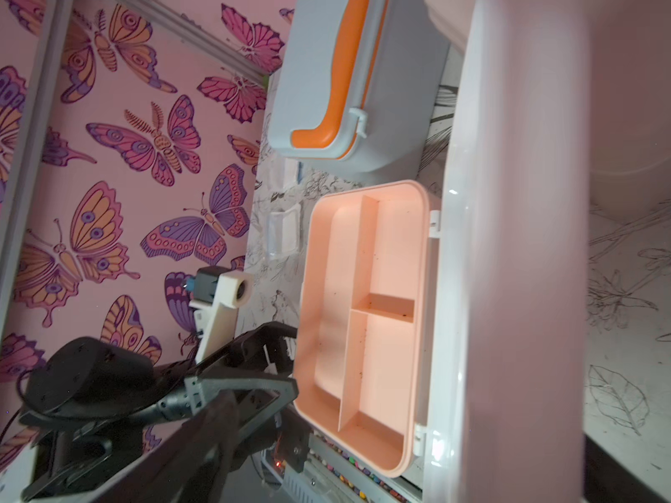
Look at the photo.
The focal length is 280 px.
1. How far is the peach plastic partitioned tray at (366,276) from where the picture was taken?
0.279 meters
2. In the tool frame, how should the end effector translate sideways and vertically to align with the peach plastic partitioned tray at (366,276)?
Left by 0.010 meters, down by 0.061 meters
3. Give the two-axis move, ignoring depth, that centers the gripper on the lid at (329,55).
Left by 0.050 meters, up by 0.123 meters
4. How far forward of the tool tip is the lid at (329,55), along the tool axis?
0.290 meters
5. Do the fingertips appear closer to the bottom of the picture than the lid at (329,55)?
Yes
